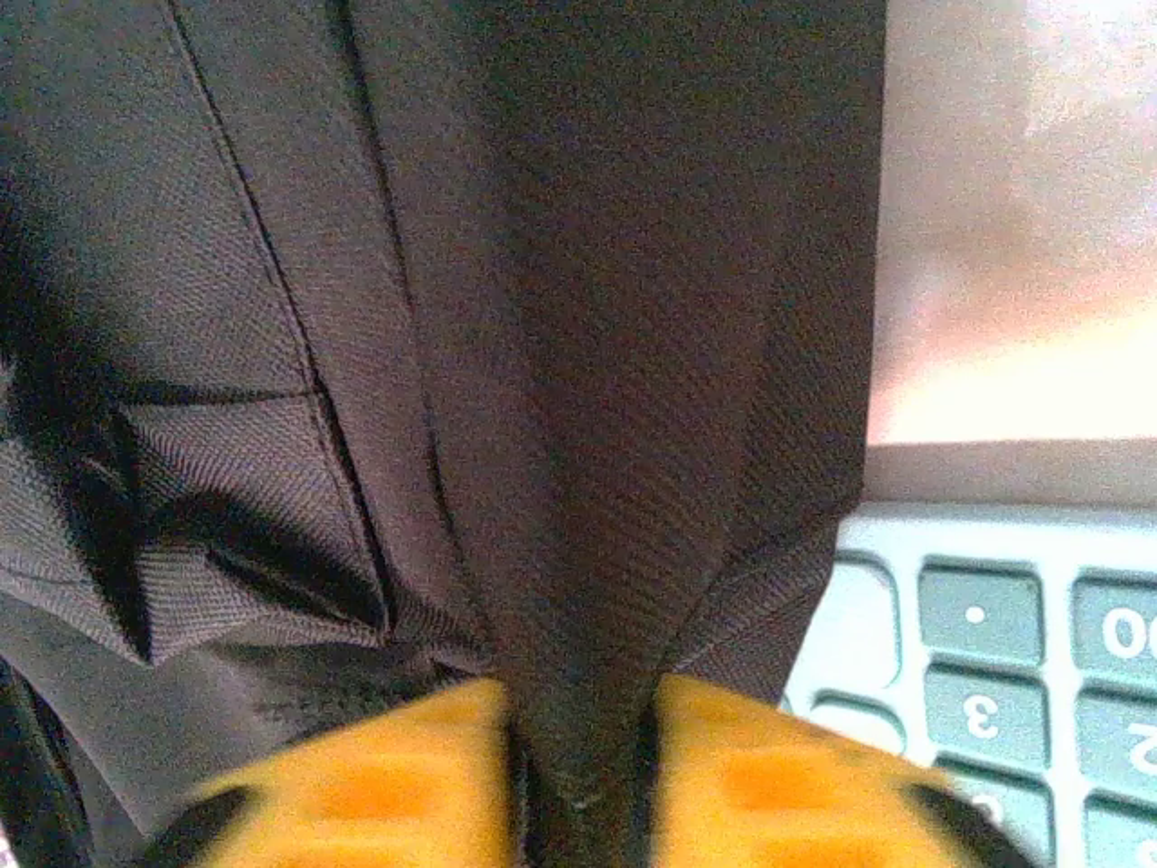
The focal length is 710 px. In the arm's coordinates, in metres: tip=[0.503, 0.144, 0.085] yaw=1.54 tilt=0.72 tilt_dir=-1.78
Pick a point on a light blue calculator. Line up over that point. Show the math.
Light blue calculator: at (1013, 653)
Spot straight below the gripper: (765, 565)
Error right in the picture ≈ 0.040 m
Error up in the picture ≈ -0.011 m
Picture right, in the arm's axes = (cos(yaw), sin(yaw)) = (cos(1.54), sin(1.54)) = (0.031, 1.000)
Picture up, in the arm's axes = (-sin(yaw), cos(yaw)) = (-1.000, 0.031)
Move = error right × picture right + error up × picture up = 0.040 × (0.031, 1.000) + (-0.011) × (-1.000, 0.031) = (0.012, 0.040) m
Goal = tip + move = (0.503, 0.144) + (0.012, 0.040) = (0.515, 0.184) m
Length of the move = √(0.012² + 0.040²) = 0.042 m
Lined up to begin with (within 0.02 m)? 0.042 ≥ 0.02, so no
